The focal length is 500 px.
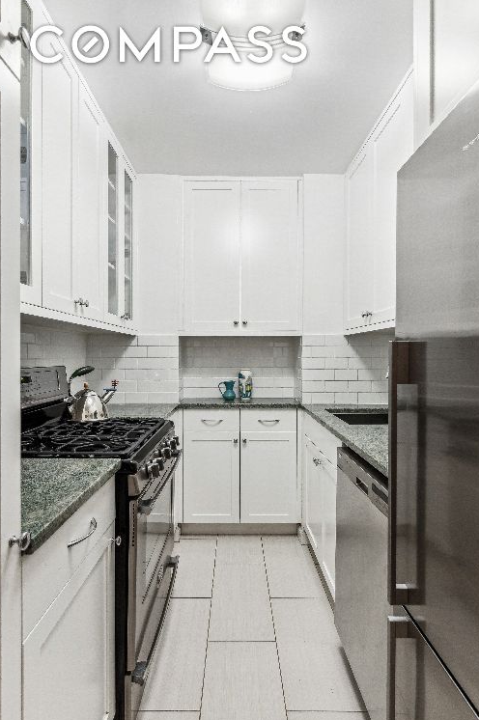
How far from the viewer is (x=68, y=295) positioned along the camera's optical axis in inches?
80.6

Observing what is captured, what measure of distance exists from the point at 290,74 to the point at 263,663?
2423 millimetres

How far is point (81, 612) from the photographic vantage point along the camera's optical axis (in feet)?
4.12

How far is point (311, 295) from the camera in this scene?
365 cm

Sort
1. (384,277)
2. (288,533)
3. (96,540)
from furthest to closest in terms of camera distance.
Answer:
(288,533)
(384,277)
(96,540)

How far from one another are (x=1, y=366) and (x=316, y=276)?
306cm

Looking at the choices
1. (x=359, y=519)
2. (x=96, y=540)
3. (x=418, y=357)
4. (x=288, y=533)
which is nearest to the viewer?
(x=418, y=357)

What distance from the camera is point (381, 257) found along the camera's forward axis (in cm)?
259

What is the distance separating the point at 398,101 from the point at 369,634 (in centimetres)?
223

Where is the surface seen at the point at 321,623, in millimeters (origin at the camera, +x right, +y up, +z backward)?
(379, -1228, -2311)

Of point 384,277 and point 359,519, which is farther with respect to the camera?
point 384,277

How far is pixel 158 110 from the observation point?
2.60 meters

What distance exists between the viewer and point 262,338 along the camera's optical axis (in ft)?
13.2

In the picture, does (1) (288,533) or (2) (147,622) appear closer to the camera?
(2) (147,622)

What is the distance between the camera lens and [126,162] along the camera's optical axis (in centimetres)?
325

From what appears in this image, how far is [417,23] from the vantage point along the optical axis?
1262mm

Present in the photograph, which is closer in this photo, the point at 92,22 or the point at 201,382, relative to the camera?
the point at 92,22

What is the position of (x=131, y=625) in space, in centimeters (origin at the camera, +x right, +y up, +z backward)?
(-34, -83, -155)

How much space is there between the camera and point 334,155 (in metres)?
3.22

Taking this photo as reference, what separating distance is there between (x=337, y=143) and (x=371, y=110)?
43cm

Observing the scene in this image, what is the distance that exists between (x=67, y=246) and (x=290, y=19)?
45.6 inches

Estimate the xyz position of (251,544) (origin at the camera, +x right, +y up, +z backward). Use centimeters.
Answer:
(8, -123, -332)

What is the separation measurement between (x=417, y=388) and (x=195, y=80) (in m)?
1.91
